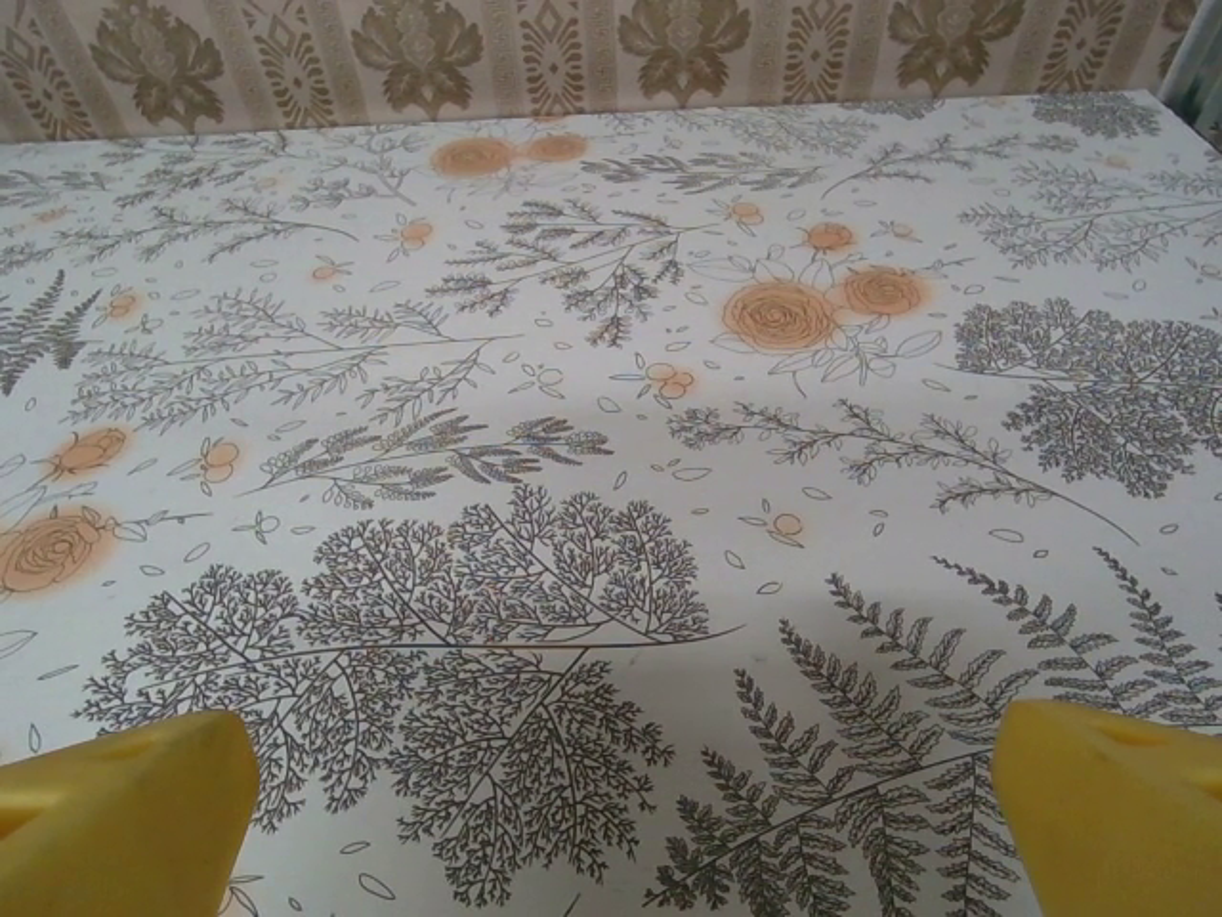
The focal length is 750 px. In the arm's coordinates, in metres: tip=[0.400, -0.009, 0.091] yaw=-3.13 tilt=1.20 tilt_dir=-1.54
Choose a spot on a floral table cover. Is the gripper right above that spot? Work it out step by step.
Floral table cover: at (621, 495)
Spot straight below the gripper: (641, 896)
Offset right in the picture: about -0.003 m
Offset up in the picture: about 0.103 m
Picture right, in the arm's axes = (cos(yaw), sin(yaw)) = (cos(-3.13), sin(-3.13)) = (-1.000, -0.012)
Picture up, in the arm's axes = (-sin(yaw), cos(yaw)) = (0.012, -1.000)
Move = offset right * picture right + offset up * picture up = -0.003 * (-1.000, -0.012) + 0.103 * (0.012, -1.000) = (0.004, -0.103) m
New position = tip + move = (0.400, -0.009) + (0.004, -0.103) = (0.404, -0.112) m
Distance to move = sqrt(0.004^2 + (-0.103)^2) = 0.103 m
Lined up (within 0.02 m)? 0.103 >= 0.02, so no
